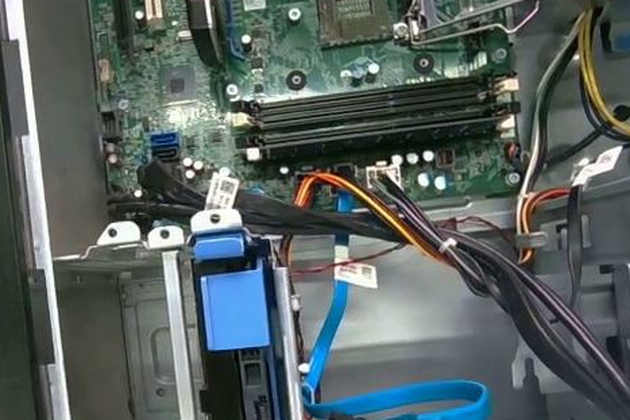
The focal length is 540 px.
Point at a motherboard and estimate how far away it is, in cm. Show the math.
Location: (261, 72)
Opposite edges: (97, 80), (516, 80)
Size in the image = 516 - 97 = 419 px
True size ~ 24.2 cm
Distance from the camera = focal length * true size / size in the image = 540 * 24.2 / 419 = 31.2 cm
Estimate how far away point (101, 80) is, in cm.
32.5
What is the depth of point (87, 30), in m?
0.32
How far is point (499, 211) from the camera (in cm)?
31.9
